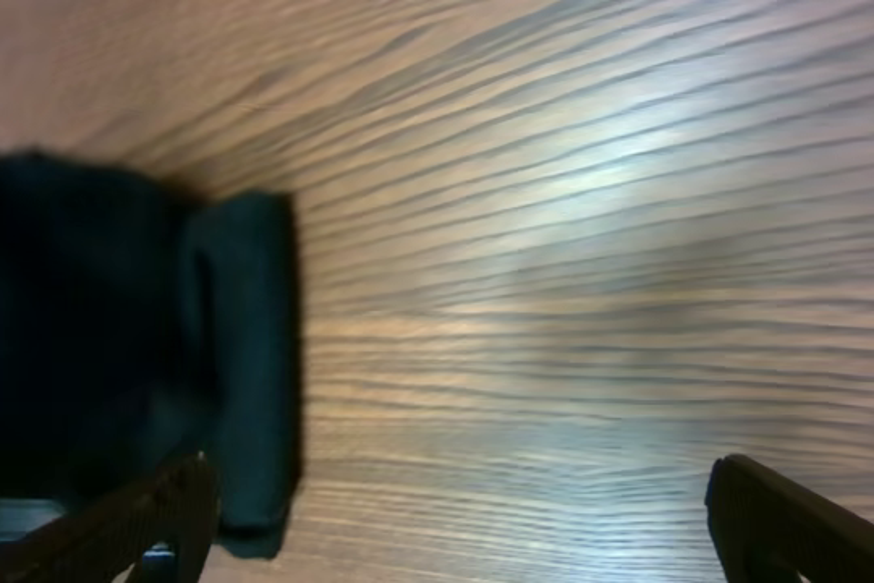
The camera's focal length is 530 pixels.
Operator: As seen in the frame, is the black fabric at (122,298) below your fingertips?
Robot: no
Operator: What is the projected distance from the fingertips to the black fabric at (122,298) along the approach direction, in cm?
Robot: 15.9 cm
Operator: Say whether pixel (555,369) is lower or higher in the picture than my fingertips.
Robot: higher
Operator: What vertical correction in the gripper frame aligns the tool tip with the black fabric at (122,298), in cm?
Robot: 4.0 cm down
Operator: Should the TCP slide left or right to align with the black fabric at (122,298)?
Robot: left
